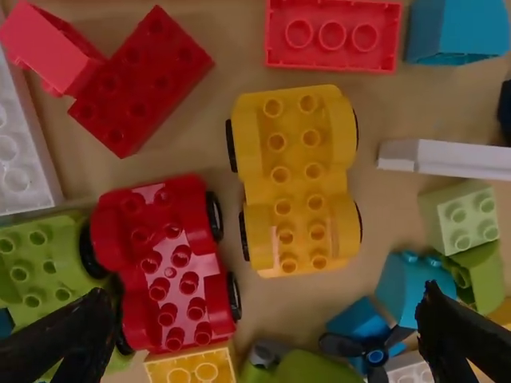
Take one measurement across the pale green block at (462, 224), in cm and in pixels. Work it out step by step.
Actual size ≈ 3.5 cm
Endpoints: (452, 187), (470, 248)
Size in pixels = √((470 - 452)² + (248 - 187)²) = 64 px
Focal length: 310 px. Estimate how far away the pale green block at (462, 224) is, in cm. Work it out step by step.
Distance from the camera = focal length · actual size / size in pixels = 310 · 3.5 / 64 = 17.0 cm
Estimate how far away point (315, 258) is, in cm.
16.4
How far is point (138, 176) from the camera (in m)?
0.173
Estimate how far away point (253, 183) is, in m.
0.153
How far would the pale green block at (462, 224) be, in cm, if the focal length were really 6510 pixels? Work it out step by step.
Distance from the camera = focal length · actual size / size in pixels = 6510 · 3.5 / 64 = 356.0 cm
